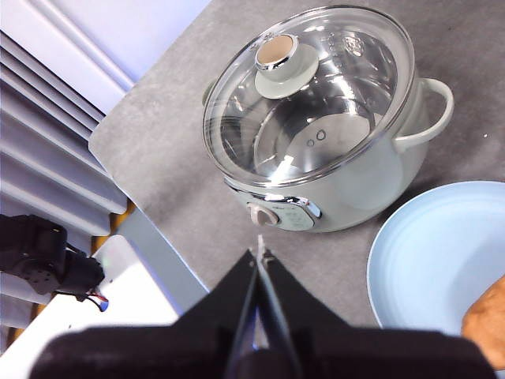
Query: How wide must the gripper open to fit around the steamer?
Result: approximately 22.3 cm
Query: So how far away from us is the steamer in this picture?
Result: approximately 35.0 cm
